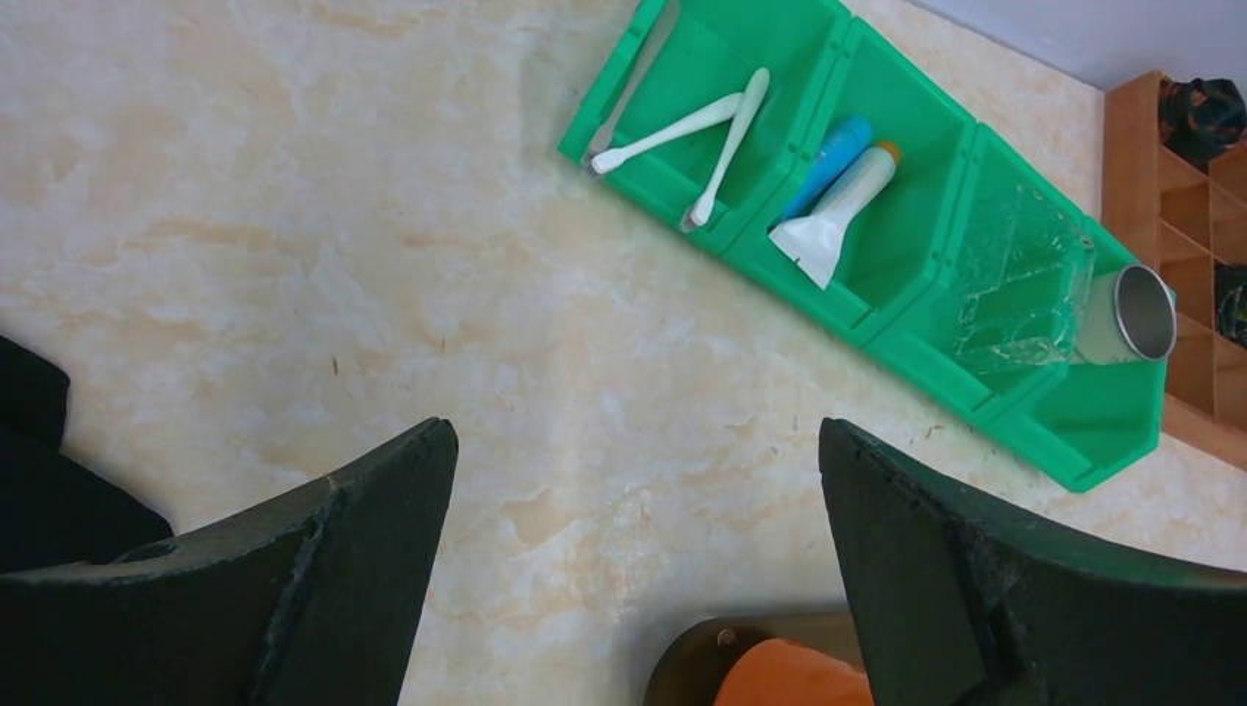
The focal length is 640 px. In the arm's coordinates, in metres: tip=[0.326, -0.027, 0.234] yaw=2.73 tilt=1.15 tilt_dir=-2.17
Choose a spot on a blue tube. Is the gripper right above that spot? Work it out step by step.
Blue tube: at (846, 143)
Going straight down, the gripper lands at: (480, 477)
Offset right in the picture ≈ 0.239 m
Offset up in the picture ≈ 0.238 m
Picture right, in the arm's axes = (cos(yaw), sin(yaw)) = (cos(2.73), sin(2.73)) = (-0.916, 0.400)
Picture up, in the arm's axes = (-sin(yaw), cos(yaw)) = (-0.400, -0.916)
Move = offset right * picture right + offset up * picture up = 0.239 * (-0.916, 0.400) + 0.238 * (-0.400, -0.916) = (-0.314, -0.122) m
New position = tip + move = (0.326, -0.027) + (-0.314, -0.122) = (0.012, -0.149) m
Length of the move = sqrt((-0.314)^2 + (-0.122)^2) = 0.337 m
Lined up (within 0.02 m)? 0.337 >= 0.02, so no
